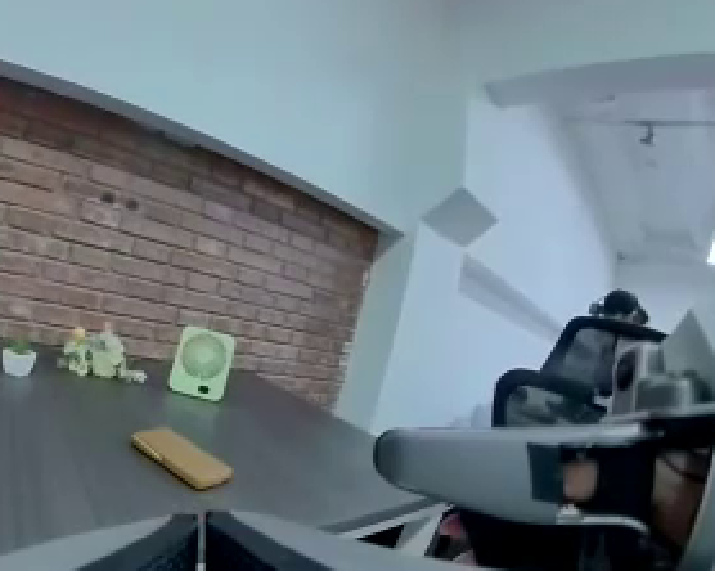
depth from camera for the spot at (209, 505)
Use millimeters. Roughly 410 mm from the viewpoint.
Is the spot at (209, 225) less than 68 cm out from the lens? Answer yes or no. No.
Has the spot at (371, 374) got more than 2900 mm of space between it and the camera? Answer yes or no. No.
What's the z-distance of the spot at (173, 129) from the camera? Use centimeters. Somewhere near 97.1 cm.
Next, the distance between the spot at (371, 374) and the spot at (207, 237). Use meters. Roughly 0.897 m.
